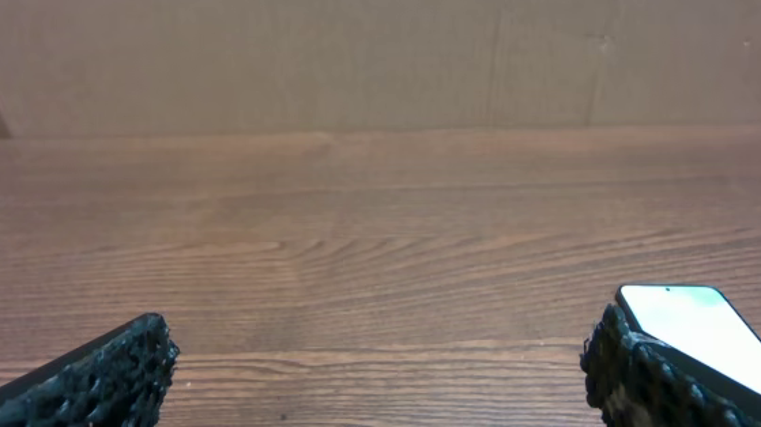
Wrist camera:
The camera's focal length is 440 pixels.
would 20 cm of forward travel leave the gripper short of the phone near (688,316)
no
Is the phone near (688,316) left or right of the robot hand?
right
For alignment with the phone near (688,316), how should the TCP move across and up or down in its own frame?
right: 21.2 cm, down: 14.8 cm
